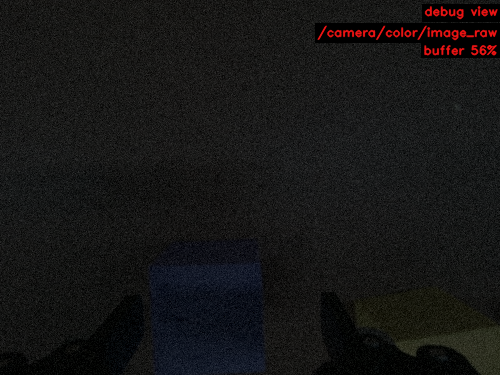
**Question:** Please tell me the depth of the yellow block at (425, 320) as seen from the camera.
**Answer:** 18.6 cm

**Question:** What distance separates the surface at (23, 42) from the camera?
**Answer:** 20.4 cm

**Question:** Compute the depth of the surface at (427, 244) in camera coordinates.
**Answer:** 22.3 cm

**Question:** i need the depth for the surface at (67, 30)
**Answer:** 20.5 cm

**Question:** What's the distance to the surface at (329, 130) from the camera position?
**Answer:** 21.5 cm

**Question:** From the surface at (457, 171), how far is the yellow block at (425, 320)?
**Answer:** 11.0 cm

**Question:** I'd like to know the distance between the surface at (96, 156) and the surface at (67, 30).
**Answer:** 8.8 cm

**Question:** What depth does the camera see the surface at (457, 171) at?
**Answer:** 22.1 cm

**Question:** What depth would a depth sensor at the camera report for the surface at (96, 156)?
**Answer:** 21.0 cm

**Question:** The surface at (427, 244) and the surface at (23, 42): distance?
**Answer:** 31.9 cm

